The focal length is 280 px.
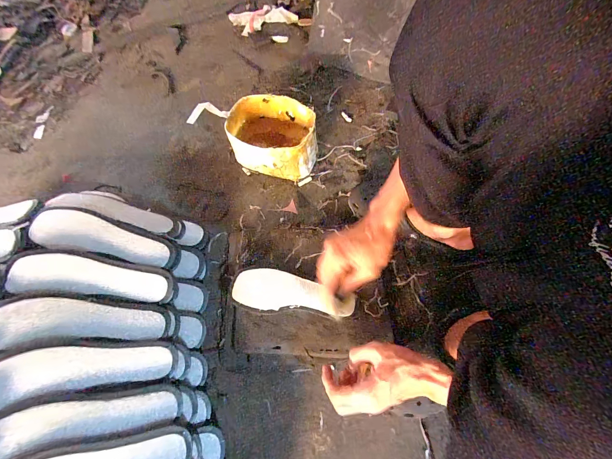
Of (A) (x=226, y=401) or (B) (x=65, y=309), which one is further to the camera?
(A) (x=226, y=401)

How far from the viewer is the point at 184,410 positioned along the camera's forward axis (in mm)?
446

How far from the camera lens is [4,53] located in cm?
83.2

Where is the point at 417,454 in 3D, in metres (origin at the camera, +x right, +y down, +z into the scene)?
(0.183, 0.369, 0.472)

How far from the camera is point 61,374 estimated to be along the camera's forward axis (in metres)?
0.402

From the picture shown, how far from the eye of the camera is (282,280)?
54.6 centimetres

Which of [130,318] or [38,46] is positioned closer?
[130,318]

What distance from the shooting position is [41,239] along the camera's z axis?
0.459 m

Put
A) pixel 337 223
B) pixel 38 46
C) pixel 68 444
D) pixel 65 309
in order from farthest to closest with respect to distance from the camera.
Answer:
1. pixel 38 46
2. pixel 337 223
3. pixel 65 309
4. pixel 68 444

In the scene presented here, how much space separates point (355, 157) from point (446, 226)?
31.5 centimetres

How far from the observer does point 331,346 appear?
0.515 metres

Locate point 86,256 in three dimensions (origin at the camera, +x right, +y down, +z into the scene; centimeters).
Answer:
(-36.8, 4.5, 47.3)

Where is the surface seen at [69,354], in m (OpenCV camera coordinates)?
(-0.343, 0.181, 0.410)

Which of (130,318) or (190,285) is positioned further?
(190,285)

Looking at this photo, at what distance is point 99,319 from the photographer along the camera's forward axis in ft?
1.457

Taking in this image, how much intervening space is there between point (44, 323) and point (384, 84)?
885 millimetres

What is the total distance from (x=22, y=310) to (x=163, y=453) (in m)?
0.292

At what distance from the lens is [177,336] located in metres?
0.496

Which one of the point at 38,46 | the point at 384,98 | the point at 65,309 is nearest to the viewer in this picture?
the point at 65,309

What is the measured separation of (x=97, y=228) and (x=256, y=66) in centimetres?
65.9

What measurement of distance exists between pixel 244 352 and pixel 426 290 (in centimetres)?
36.0

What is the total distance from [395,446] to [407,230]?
37.1 centimetres

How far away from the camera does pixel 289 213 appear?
653mm
